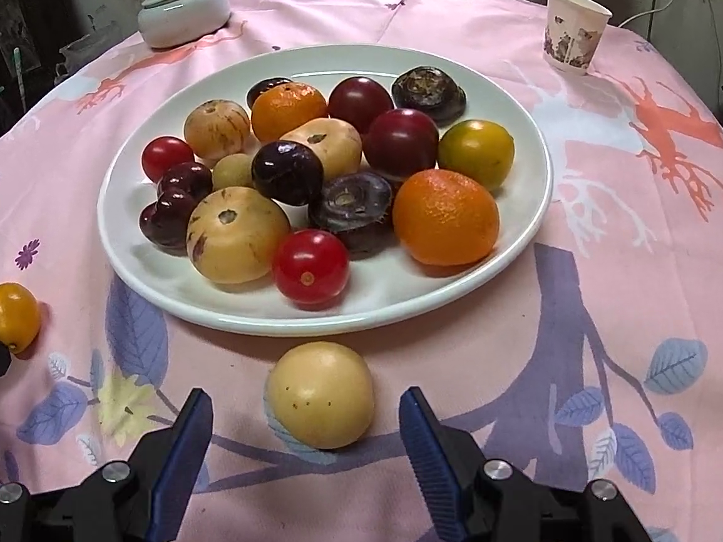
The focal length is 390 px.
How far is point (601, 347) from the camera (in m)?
0.133
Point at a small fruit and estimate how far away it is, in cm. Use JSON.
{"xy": [11, 311], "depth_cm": 16.5}
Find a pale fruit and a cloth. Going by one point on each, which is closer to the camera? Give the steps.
Pale fruit: pixel (320, 393), depth ~ 11.7 cm
Cloth: pixel (564, 339), depth ~ 14.0 cm
Comparison: 11.7 < 14.0
Closer: pale fruit
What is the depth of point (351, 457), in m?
0.133
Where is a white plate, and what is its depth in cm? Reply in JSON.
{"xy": [390, 288], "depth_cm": 16.0}
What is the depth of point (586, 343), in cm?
13.6
